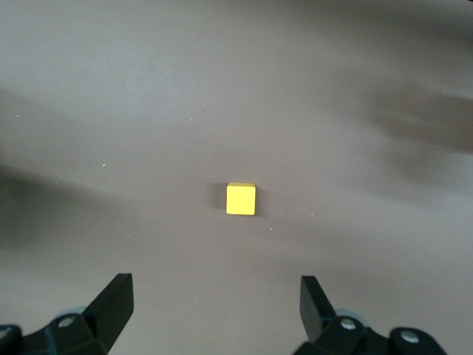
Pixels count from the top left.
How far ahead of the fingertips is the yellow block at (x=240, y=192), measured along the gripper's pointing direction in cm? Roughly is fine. The remaining forward travel before the fingers are even with the yellow block at (x=240, y=192) is 34 centimetres.
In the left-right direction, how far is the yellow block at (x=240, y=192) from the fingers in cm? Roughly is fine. The side offset from the fingertips to the yellow block at (x=240, y=192) works out to 2 centimetres to the right.
